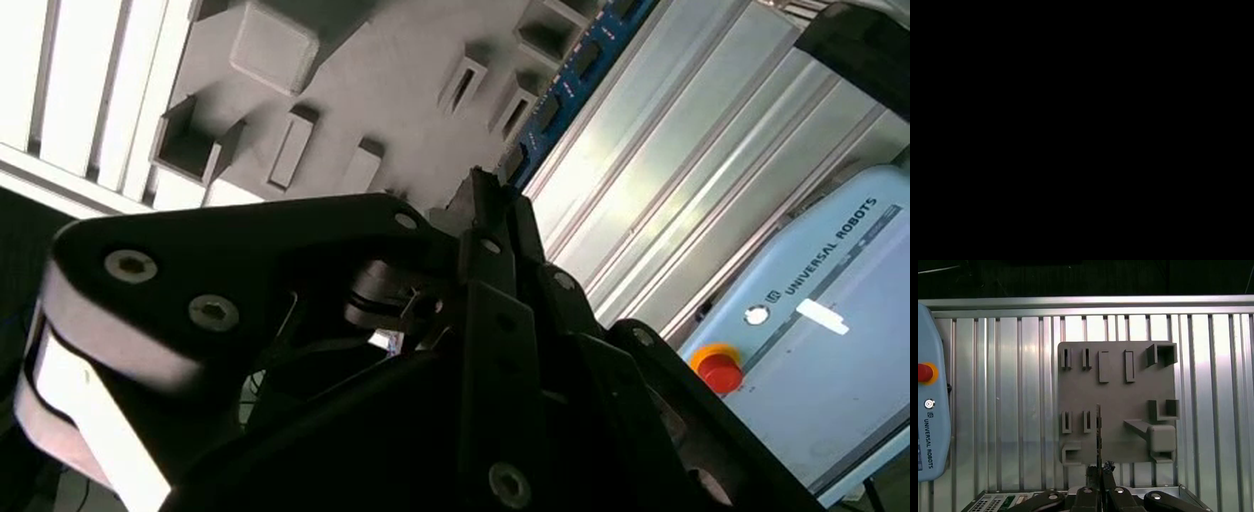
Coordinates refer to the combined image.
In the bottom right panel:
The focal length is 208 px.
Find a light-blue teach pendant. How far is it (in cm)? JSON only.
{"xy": [928, 396], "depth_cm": 33.4}
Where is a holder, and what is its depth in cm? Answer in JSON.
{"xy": [1128, 402], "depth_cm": 37.1}
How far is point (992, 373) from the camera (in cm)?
37.2
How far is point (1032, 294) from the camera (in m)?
1.163
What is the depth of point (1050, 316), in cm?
38.2
